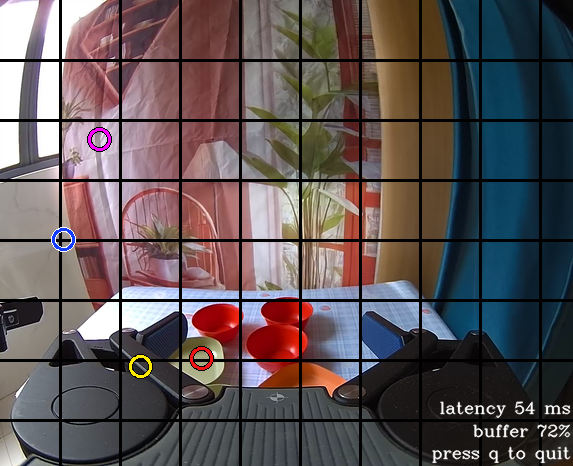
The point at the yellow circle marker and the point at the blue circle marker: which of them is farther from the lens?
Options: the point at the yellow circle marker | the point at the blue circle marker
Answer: the point at the blue circle marker
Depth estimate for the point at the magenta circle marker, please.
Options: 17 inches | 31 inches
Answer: 31 inches
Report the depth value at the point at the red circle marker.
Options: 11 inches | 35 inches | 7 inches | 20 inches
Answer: 20 inches
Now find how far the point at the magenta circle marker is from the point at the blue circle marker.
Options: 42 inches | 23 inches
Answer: 23 inches
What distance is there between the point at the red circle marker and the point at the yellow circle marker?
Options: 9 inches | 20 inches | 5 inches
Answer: 20 inches
